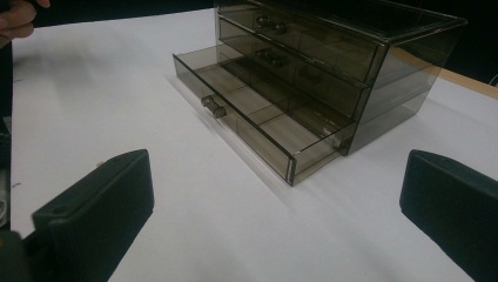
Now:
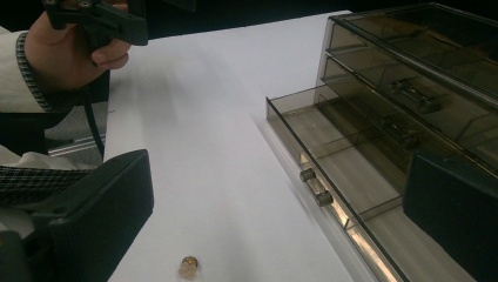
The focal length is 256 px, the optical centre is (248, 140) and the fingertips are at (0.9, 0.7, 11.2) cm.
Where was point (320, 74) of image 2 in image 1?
[217, 35]
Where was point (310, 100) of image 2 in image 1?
[214, 59]
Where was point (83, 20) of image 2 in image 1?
out of view
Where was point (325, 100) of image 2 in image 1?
[229, 59]
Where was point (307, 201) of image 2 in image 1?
[208, 121]
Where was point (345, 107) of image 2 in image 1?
[244, 61]
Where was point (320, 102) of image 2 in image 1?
[222, 61]
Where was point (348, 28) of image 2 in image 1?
out of view
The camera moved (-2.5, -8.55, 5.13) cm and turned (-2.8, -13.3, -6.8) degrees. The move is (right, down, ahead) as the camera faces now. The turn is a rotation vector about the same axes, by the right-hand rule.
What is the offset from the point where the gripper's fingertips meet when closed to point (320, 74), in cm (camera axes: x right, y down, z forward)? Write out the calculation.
Match in image 1: (217, 35)
Lens distortion: small
Corrected for the turn = (217, 35) rotated by (2.8, 13.3, 6.8) degrees = (290, 20)
Disparity in y = 20 - 74 = -54 px
Pixels from centre = 20 - 140 = -120 px
Depth = (focal length × move down - pixels from centre × move ahead) / disparity = (256 × (-8.55) - (-120) × 5.13) / (-54) = (-2188.8 - (-615.6)) / (-54) = -1573.2 / (-54) = 29.1 cm
Right of the camera = (x - centre x) × depth / focal length = (320 - 248) × 29.1 / 256 = 8.2 cm
Down from the camera = (y - centre y) × depth / focal length = (74 - 140) × 29.1 / 256 = -7.5 cm
Offset = (right, down, depth) - fingertips = (8.2, -7.5, 29.1) - (0.9, 0.7, 11.2) = (7.3, -8.2, 17.9) cm
Between the fingers? no
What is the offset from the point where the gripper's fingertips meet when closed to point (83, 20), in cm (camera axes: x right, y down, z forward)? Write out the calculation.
Match in image 1: out of view, so can't triangulate
Depth ≈ 21.1 cm
Right of the camera = (x - centre x) × depth / focal length = (83 - 248) × 21.1 / 256 = -13.6 cm
Down from the camera = (y - centre y) × depth / focal length = (20 - 140) × 21.1 / 256 = -9.9 cm
Offset = (right, down, depth) - fingertips = (-13.6, -9.9, 21.1) - (0.9, 0.7, 11.2) = (-14.5, -10.6, 9.9) cm
Between the fingers? no
